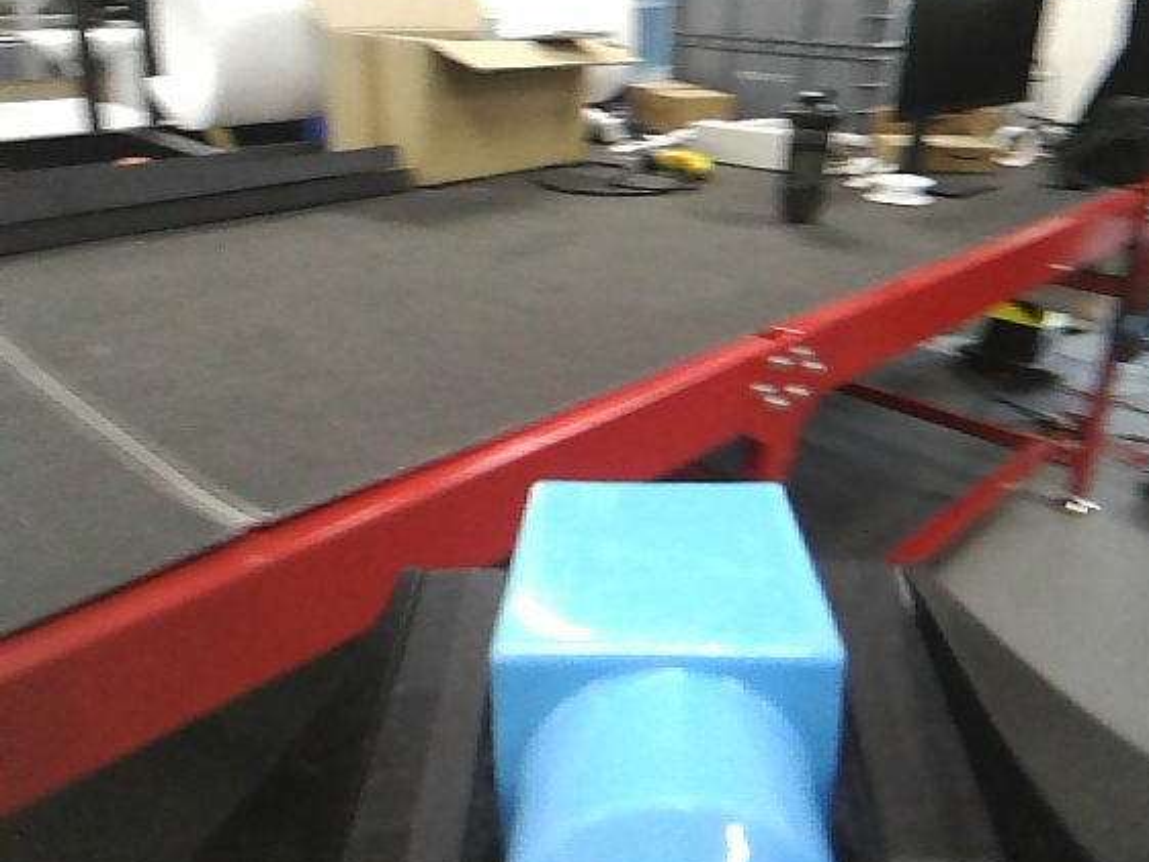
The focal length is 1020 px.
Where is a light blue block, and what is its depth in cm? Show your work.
Pixel: (635, 578)
Edges: (493, 653), (841, 640)
Size in pixels = sqrt((841 - 493)^2 + (653 - 640)^2) = 348 px
Physical size ≈ 3.2 cm
Distance from the camera = focal length * physical size / size in pixels = 1020 * 3.2 / 348 = 9.4 cm
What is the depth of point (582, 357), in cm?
105.0
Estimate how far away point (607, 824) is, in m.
0.080
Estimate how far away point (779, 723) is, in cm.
9.0
